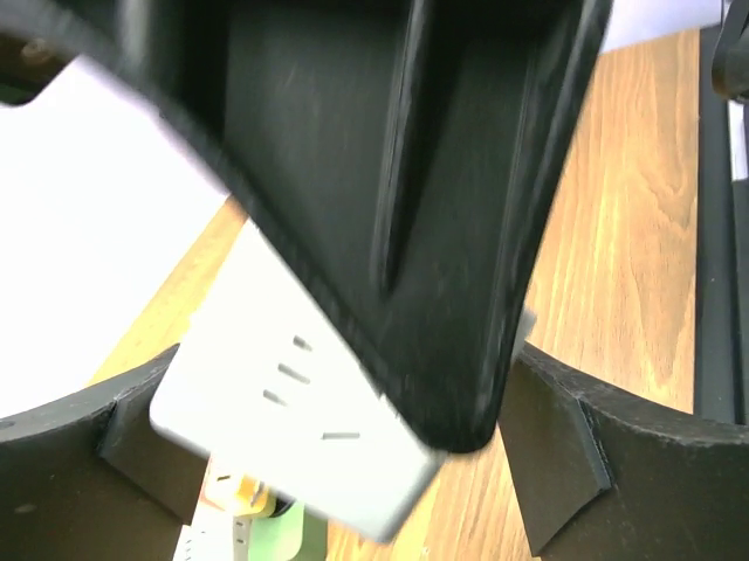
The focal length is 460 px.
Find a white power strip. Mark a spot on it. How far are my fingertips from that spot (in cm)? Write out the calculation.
Where the fingertips would meet: at (359, 336), depth ≈ 14.9 cm
White power strip: at (263, 390), depth ≈ 8.8 cm
Forward = object depth - fingertip depth = 8.8 - 14.9 = -6.1 cm
Right of the fingertips ≈ -1.6 cm
Down from the fingertips ≈ 0.4 cm
Straight-line distance = √(forward² + right² + down²) = √((-6.1)² + (-1.6)² + 0.4²) = 6.3 cm
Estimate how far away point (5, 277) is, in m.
0.584
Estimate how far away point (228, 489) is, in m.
0.287
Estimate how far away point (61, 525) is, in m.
0.070
